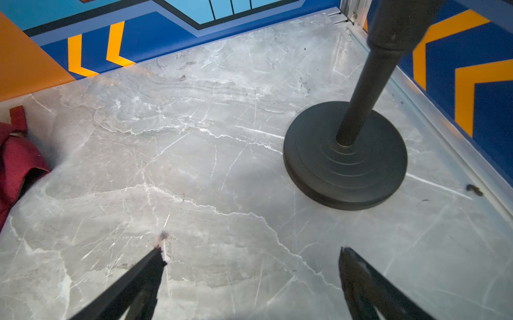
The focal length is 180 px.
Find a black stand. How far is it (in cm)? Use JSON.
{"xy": [346, 160], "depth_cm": 16.7}
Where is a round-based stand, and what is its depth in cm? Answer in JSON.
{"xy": [350, 178], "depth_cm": 16.2}
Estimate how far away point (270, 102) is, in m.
0.243
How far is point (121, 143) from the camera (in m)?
0.252
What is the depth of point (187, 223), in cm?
18.2
